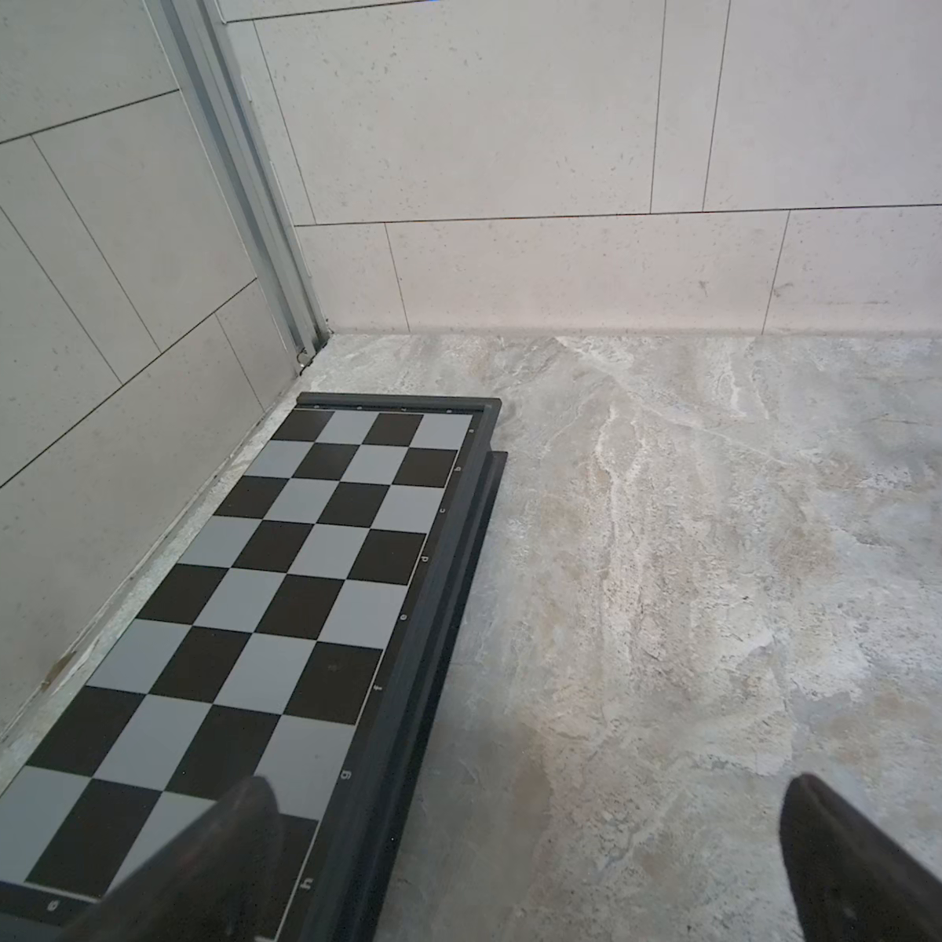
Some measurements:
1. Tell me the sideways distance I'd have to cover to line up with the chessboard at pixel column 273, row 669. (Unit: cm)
left 9.4 cm
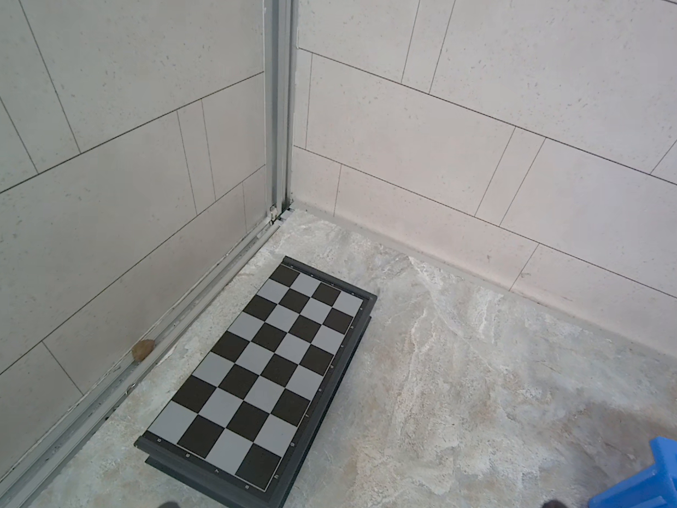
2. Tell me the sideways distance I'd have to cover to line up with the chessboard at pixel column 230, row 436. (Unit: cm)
left 11.1 cm
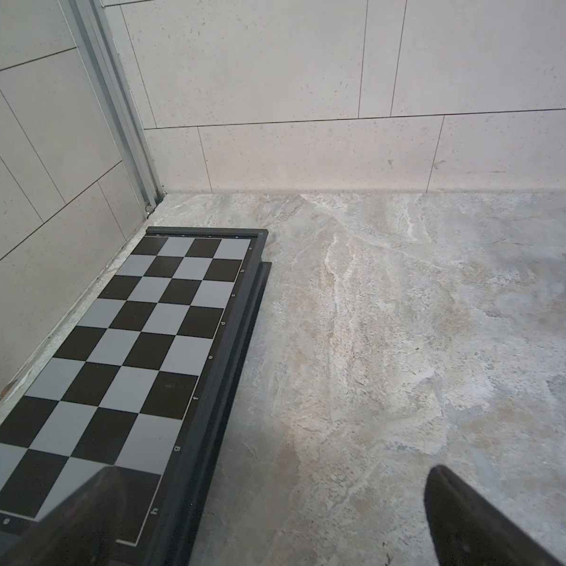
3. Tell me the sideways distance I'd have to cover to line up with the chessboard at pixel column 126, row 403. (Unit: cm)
left 8.8 cm
